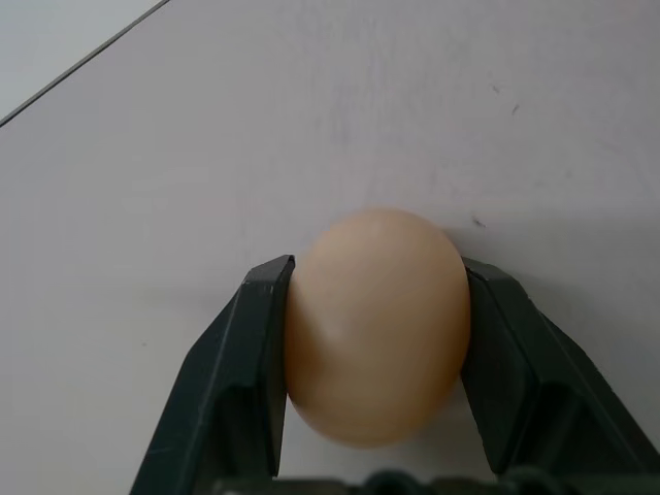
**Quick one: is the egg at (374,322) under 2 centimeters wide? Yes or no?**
No.

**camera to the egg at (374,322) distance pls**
7.3 centimeters.

